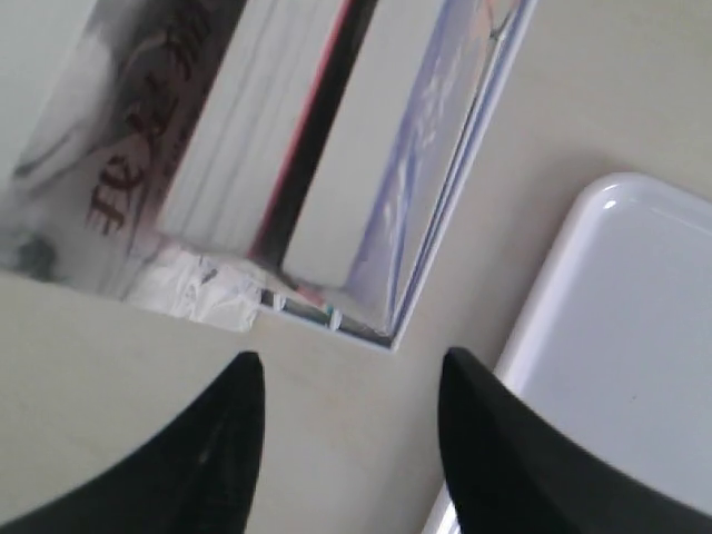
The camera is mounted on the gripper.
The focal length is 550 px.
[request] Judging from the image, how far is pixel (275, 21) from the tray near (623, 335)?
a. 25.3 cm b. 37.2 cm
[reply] a.
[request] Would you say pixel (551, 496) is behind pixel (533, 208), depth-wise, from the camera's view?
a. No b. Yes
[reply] a.
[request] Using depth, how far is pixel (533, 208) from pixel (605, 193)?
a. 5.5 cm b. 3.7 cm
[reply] b.
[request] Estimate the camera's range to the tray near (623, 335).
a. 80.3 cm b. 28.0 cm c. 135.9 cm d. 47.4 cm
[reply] b.
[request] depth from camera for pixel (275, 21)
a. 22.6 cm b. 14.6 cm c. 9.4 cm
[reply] c.
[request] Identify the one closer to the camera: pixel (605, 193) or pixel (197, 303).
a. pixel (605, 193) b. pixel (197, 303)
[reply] b.
